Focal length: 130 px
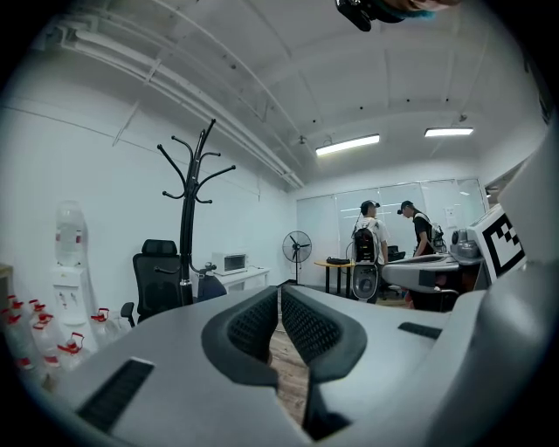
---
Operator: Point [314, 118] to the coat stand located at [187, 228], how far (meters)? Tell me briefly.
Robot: Straight line: 3.27 m.
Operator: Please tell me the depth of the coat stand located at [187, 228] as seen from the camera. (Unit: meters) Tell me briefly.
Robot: Close to 0.52 m.
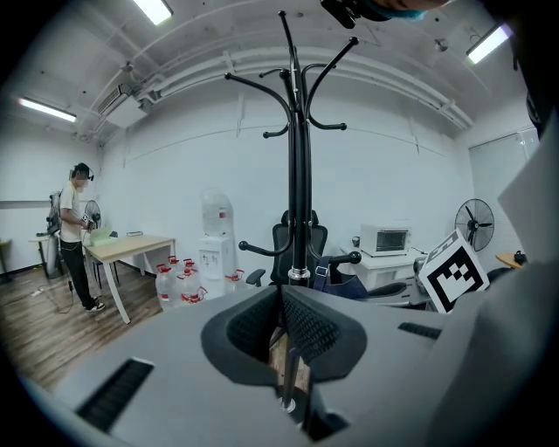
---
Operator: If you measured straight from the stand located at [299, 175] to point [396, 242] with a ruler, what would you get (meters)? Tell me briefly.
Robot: Around 1.21 m.
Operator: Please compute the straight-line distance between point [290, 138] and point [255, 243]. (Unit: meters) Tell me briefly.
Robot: I get 1.35 m.
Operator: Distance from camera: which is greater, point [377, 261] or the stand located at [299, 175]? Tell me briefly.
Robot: That would be point [377, 261].
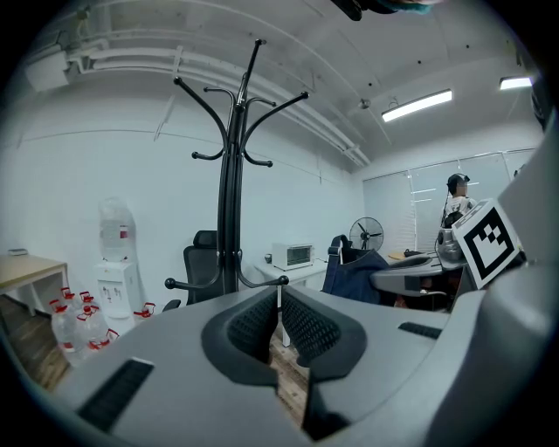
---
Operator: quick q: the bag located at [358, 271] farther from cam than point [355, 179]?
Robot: No.
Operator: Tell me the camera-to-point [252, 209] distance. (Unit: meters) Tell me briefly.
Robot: Roughly 1.58 m.
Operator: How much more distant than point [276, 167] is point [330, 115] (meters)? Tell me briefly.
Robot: My estimate is 0.43 m.
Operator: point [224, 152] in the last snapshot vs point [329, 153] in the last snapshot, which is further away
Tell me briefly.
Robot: Point [329, 153] in the last snapshot is deeper.
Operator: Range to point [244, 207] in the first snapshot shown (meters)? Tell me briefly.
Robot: 2.43 m.
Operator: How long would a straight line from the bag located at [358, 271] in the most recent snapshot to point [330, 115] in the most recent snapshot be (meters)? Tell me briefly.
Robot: Approximately 3.24 m.
